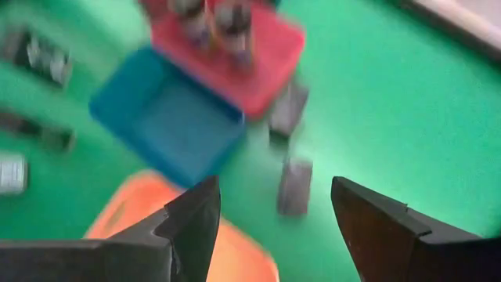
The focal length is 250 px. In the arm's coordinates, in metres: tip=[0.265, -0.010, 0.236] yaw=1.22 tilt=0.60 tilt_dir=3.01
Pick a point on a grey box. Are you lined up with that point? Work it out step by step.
Grey box: at (293, 199)
Where the gripper would land if lowered vertically: (285, 194)
Error right in the picture ≈ 0.007 m
Error up in the picture ≈ -0.005 m
Picture right, in the arm's axes = (cos(yaw), sin(yaw)) = (cos(1.22), sin(1.22)) = (0.344, 0.939)
Picture up, in the arm's axes = (-sin(yaw), cos(yaw)) = (-0.939, 0.344)
Move = error right * picture right + error up * picture up = 0.007 * (0.344, 0.939) + (-0.005) * (-0.939, 0.344) = (0.007, 0.005) m
Target = tip + move = (0.265, -0.010) + (0.007, 0.005) = (0.272, -0.005) m
Distance to move = sqrt(0.007^2 + 0.005^2) = 0.009 m
Lined up (within 0.02 m)? 0.009 < 0.02, so yes
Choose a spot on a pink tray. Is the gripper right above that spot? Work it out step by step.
Pink tray: at (249, 88)
Where the gripper would land if lowered vertically: (285, 194)
Error right in the picture ≈ -0.045 m
Error up in the picture ≈ 0.137 m
Picture right, in the arm's axes = (cos(yaw), sin(yaw)) = (cos(1.22), sin(1.22)) = (0.344, 0.939)
Picture up, in the arm's axes = (-sin(yaw), cos(yaw)) = (-0.939, 0.344)
Move = error right * picture right + error up * picture up = -0.045 * (0.344, 0.939) + 0.137 * (-0.939, 0.344) = (-0.144, 0.005) m
Target = tip + move = (0.265, -0.010) + (-0.144, 0.005) = (0.121, -0.005) m
Distance to move = sqrt((-0.144)^2 + 0.005^2) = 0.144 m
Lined up (within 0.02 m)? 0.144 >= 0.02, so no
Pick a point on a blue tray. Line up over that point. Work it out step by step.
Blue tray: at (180, 125)
Where the gripper would land if lowered vertically: (285, 194)
Error right in the picture ≈ -0.156 m
Error up in the picture ≈ 0.104 m
Picture right, in the arm's axes = (cos(yaw), sin(yaw)) = (cos(1.22), sin(1.22)) = (0.344, 0.939)
Picture up, in the arm's axes = (-sin(yaw), cos(yaw)) = (-0.939, 0.344)
Move = error right * picture right + error up * picture up = -0.156 * (0.344, 0.939) + 0.104 * (-0.939, 0.344) = (-0.151, -0.111) m
Target = tip + move = (0.265, -0.010) + (-0.151, -0.111) = (0.114, -0.121) m
Distance to move = sqrt((-0.151)^2 + (-0.111)^2) = 0.187 m
Lined up before moving (within 0.02 m)? 0.187 >= 0.02, so no
